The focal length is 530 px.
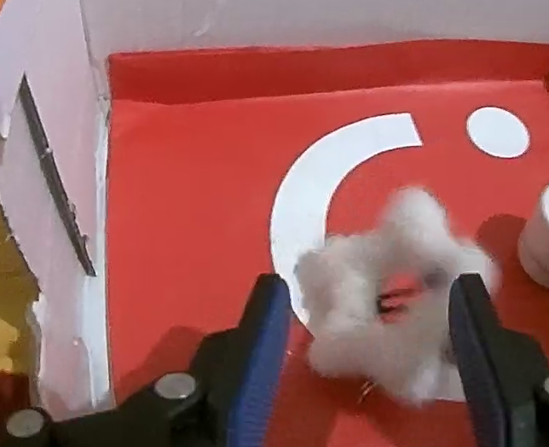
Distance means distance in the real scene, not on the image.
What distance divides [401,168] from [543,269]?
74mm

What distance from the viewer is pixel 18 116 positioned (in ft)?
0.379

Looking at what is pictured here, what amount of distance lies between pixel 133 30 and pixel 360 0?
97 millimetres

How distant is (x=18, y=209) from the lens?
114 millimetres

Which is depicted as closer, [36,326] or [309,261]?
[36,326]

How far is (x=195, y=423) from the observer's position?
81 mm

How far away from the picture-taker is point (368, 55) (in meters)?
0.226

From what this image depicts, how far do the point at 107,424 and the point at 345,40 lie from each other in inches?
7.49

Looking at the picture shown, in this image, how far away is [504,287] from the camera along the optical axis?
18.4cm

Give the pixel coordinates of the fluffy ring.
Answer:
[397, 297]

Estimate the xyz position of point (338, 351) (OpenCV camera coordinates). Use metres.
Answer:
(0.019, 0.040, 0.157)

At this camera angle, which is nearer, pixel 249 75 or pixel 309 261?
pixel 309 261

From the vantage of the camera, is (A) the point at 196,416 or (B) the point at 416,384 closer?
(A) the point at 196,416

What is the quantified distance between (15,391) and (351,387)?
112mm

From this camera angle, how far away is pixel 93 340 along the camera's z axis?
0.164 meters

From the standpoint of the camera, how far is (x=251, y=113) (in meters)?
0.228

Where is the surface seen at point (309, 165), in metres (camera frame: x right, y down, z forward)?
(0.015, -0.024, 0.214)

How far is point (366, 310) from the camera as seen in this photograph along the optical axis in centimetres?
15.9
